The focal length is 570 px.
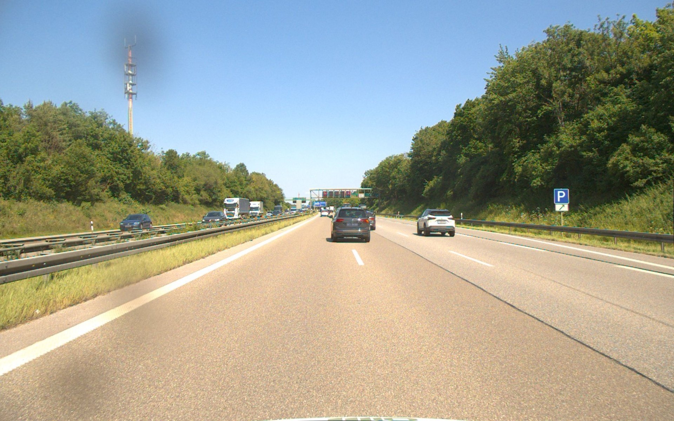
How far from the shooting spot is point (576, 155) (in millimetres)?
44303

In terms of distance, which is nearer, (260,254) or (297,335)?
(297,335)

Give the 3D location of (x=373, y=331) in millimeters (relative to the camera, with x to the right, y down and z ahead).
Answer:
(393, 1499, 7142)

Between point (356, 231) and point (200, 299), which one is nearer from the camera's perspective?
point (200, 299)

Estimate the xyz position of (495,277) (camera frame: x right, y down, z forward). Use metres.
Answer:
(3.56, 1.56, 13.15)

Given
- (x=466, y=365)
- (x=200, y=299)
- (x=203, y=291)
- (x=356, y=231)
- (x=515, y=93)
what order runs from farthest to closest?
(x=515, y=93)
(x=356, y=231)
(x=203, y=291)
(x=200, y=299)
(x=466, y=365)

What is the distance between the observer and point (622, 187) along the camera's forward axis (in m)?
38.2

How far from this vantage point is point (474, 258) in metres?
18.0

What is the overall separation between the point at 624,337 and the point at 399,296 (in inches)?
154

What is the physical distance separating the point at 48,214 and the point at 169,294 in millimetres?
54236

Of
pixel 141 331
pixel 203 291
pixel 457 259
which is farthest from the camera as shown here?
pixel 457 259

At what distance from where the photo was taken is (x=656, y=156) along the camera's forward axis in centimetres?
3479

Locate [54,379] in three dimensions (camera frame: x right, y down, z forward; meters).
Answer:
(-2.54, 1.45, 4.99)

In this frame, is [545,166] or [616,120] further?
[545,166]

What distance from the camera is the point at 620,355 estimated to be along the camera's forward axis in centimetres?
610

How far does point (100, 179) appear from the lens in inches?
2975

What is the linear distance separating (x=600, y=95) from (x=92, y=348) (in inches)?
1914

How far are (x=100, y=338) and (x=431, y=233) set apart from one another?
1101 inches

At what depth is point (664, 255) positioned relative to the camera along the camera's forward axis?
2021cm

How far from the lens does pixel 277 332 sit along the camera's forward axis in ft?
23.0

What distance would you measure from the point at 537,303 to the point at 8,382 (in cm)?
763

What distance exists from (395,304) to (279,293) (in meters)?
2.25

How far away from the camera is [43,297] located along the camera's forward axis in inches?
313
